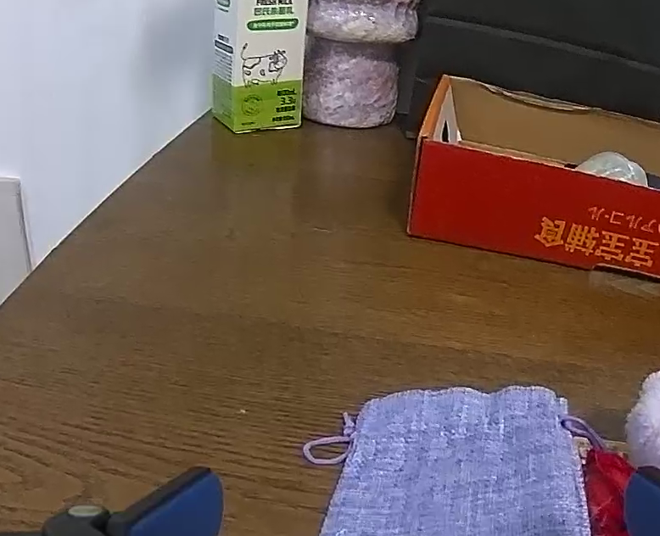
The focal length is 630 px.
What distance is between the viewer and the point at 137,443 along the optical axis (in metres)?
0.25

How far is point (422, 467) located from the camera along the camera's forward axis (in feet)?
0.74

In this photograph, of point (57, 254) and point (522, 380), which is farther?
point (57, 254)

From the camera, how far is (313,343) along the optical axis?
1.050ft

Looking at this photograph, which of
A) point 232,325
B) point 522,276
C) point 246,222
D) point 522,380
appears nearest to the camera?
point 522,380

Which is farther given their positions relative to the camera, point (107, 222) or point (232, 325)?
point (107, 222)

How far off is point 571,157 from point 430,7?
203 mm

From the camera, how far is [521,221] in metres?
0.40

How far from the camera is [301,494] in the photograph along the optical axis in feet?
0.77

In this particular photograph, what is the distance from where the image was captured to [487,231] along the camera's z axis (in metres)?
0.41

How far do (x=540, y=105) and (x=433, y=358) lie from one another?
35.9 centimetres

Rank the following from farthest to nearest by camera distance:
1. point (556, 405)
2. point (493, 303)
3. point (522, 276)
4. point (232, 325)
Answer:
1. point (522, 276)
2. point (493, 303)
3. point (232, 325)
4. point (556, 405)

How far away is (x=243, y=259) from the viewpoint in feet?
1.28

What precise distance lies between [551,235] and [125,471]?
0.30 meters

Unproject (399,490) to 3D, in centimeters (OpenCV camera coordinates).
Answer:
(2.4, 8.1, 21.9)

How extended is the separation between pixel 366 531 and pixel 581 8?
0.53m

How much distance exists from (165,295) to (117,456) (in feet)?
0.40

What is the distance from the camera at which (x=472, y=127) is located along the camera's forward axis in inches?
23.58

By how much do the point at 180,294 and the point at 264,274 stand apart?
53 mm

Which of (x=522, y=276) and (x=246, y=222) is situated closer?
(x=522, y=276)

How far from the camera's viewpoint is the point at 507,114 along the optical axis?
0.58m

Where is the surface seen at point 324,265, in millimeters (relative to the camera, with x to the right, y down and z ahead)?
(-3, -1, 388)

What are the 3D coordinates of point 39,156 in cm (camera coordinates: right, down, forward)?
(-42.4, -16.5, 84.2)
